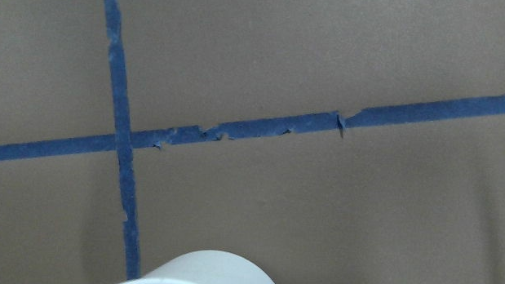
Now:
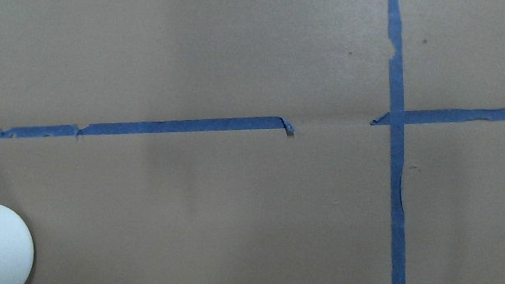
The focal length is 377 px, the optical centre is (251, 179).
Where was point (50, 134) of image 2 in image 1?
[292, 130]
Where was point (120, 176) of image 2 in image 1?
[426, 191]
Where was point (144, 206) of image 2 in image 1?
[476, 236]
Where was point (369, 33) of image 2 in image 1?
out of view
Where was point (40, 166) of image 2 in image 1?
[278, 182]
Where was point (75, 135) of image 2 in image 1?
[338, 127]
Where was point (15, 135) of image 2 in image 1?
[226, 136]
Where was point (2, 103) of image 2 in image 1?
[198, 85]
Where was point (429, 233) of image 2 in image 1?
out of view
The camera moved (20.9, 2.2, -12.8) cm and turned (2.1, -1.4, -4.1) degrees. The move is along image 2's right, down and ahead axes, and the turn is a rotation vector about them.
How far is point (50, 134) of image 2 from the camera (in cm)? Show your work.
Match in image 1: (292, 130)
Lens distortion: small
With the camera's turn undone = (292, 130) rotated by (-2.1, 1.4, 4.1) degrees = (304, 147)
Disparity in x = 304 − 50 = 254 px
Pixels from centre = 304 − 251 = 53 px
Depth = (focal length × move right − pixels from centre × move ahead) / disparity = (377 × 20.9 − 53 × (-12.8)) / 254 = (7879.3 − (-678.4)) / 254 = 8557.7 / 254 = 33.7 cm
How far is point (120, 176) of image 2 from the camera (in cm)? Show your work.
Match in image 1: (426, 191)
Lens distortion: small
With the camera's turn undone = (426, 191) rotated by (-2.1, 1.4, 4.1) degrees = (436, 218)
Disparity in x = 436 − 120 = 316 px
Pixels from centre = 436 − 251 = 185 px
Depth = (focal length × move right − pixels from centre × move ahead) / disparity = (377 × 20.9 − 185 × (-12.8)) / 316 = (7879.3 − (-2368)) / 316 = 10247.3 / 316 = 32.4 cm
